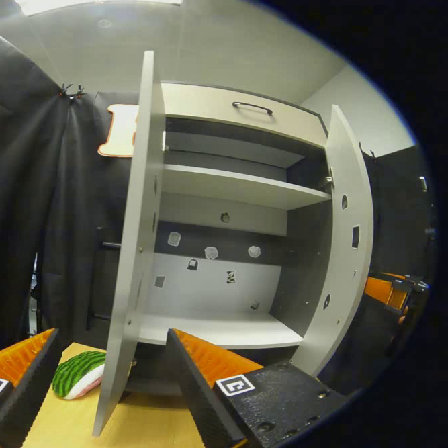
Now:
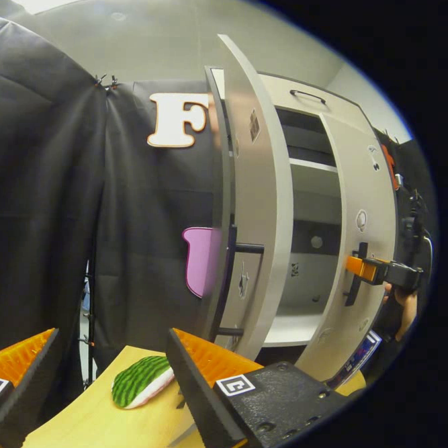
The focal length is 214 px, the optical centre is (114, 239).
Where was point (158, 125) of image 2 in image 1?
[110, 135]
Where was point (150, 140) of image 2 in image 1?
[101, 150]
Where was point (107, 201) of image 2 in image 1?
[56, 205]
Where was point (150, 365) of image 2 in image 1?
[86, 359]
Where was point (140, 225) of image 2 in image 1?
[85, 228]
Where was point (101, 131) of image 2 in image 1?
[57, 140]
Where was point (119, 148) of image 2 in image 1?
[73, 156]
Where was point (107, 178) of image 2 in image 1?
[58, 184]
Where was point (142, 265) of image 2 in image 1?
[86, 266]
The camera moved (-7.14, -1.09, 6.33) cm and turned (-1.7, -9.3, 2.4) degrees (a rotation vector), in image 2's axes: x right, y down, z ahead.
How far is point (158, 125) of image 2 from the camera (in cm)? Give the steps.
Match in image 1: (110, 135)
Lens distortion: too large to triangulate
Depth by eye ≈ 68.5 cm
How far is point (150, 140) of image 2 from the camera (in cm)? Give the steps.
Match in image 1: (101, 150)
Lens distortion: too large to triangulate
Depth by eye ≈ 70.1 cm
